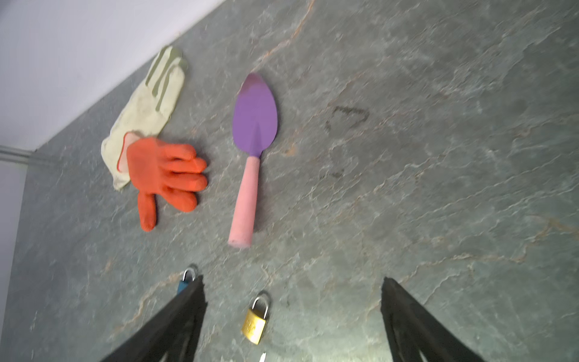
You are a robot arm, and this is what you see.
From the tips of the fingers, how far forward along the approach axis is the purple trowel seen at (256,111)?
Measured along the approach axis, the fingertips are short of the purple trowel seen at (256,111) by 22.0 cm.
how far sideways is the brass padlock seen at (254,325) from the tool tip
The TCP must translate sideways to align with the brass padlock seen at (254,325), by 4.0 cm to the left.
how much further does the gripper need to advance to be level with the brass padlock seen at (254,325)
The forward distance from the fingertips along the gripper's axis to the brass padlock seen at (254,325) is 6.7 cm.
What move in the plane at right angles to the fingers makes the tool tip face the purple trowel seen at (256,111) head-on?
Lining the jaws up with the purple trowel seen at (256,111) requires a translation of 4.5 cm to the left and 3.5 cm up.
